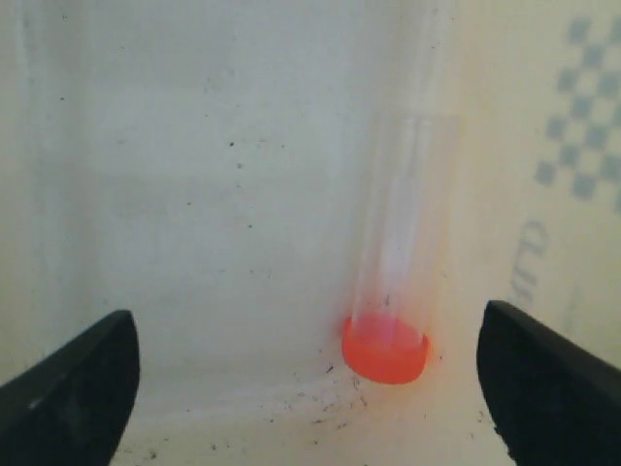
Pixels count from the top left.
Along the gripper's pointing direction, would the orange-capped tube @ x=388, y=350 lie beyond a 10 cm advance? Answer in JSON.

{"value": false}

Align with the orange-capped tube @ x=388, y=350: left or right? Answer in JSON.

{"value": "right"}

